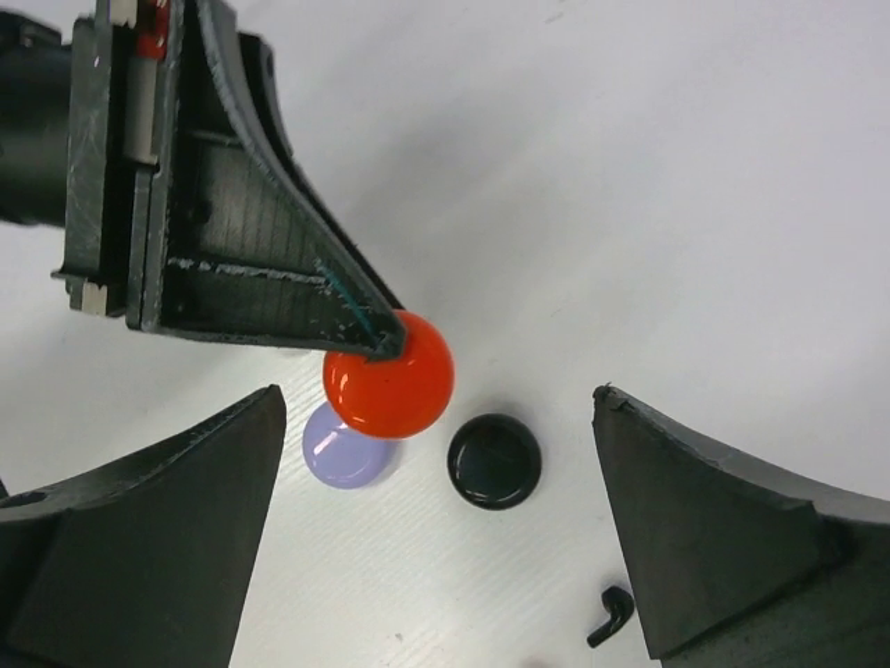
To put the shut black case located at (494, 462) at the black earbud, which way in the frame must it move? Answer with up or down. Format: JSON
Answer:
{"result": "down"}
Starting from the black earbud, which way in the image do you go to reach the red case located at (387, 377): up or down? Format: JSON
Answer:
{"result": "up"}
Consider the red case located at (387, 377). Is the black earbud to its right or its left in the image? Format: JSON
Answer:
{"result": "right"}
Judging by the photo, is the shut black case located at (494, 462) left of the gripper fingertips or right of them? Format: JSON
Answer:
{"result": "right"}
